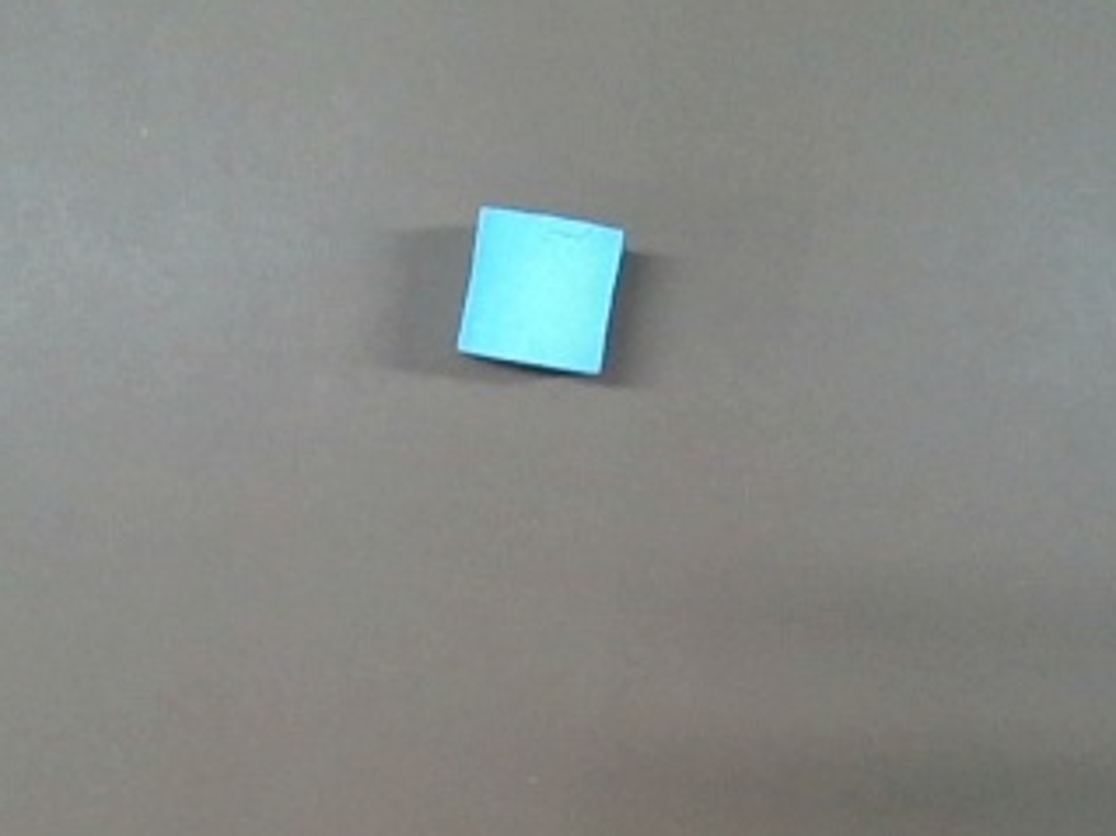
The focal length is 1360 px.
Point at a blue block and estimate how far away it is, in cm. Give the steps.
Location: (540, 292)
Endpoints: (528, 365), (553, 217)
Apparent size = sqrt((553 - 528)^2 + (365 - 217)^2) = 150 px
True size ≈ 6.1 cm
Depth = focal length * true size / apparent size = 1360 * 6.1 / 150 = 55.3 cm
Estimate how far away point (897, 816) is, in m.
0.65
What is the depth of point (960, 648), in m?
0.64
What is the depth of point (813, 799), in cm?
65.2
